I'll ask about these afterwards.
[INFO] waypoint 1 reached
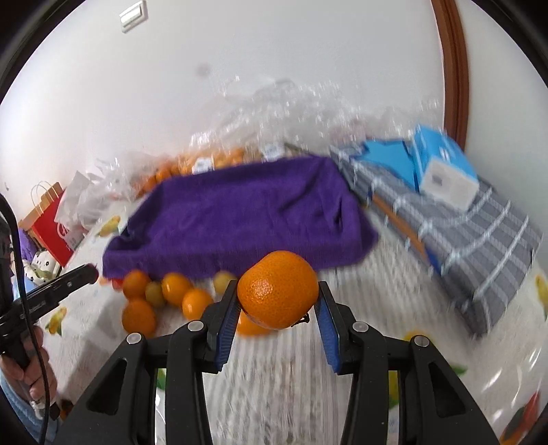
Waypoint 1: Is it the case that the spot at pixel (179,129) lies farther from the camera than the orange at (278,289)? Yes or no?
Yes

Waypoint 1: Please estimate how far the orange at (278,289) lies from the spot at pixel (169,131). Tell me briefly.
It comes to 22.0 in.

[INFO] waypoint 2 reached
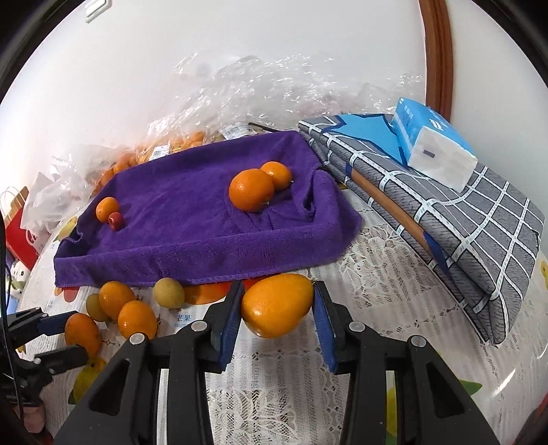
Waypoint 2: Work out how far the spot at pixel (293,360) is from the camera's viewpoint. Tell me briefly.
Estimated at 4.4 in.

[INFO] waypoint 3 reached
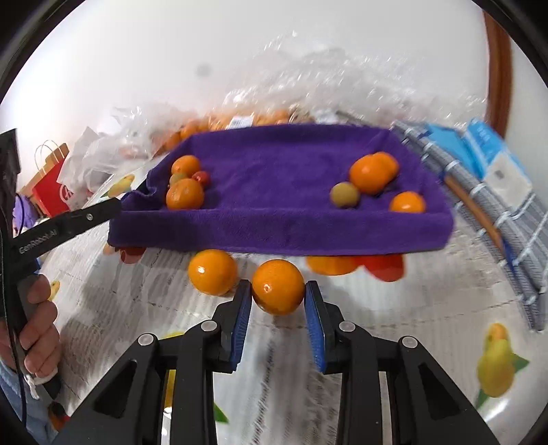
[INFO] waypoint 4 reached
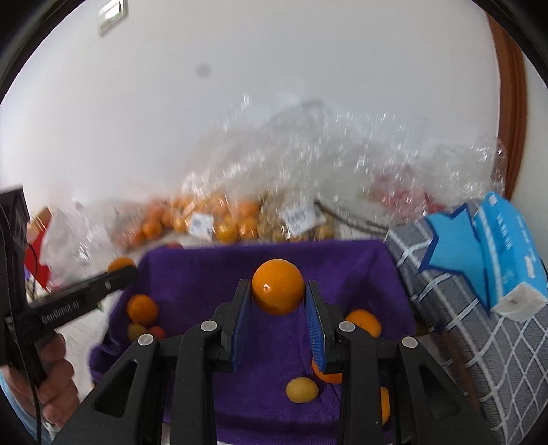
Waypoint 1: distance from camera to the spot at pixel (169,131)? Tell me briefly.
18.3 in or so.

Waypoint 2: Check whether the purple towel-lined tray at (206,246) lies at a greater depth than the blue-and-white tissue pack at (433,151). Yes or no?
No

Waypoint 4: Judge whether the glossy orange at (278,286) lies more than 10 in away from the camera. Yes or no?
No

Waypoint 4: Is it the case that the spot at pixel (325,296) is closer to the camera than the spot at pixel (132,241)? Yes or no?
Yes

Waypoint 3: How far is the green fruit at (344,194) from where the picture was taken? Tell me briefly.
Looks like 7.1 in.

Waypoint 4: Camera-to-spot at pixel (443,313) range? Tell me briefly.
Its depth is about 5.2 in.

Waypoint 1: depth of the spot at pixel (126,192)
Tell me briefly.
The camera is 14.9 in from the spot at pixel (126,192).

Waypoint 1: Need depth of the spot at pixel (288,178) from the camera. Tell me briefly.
13.3 in, roughly.

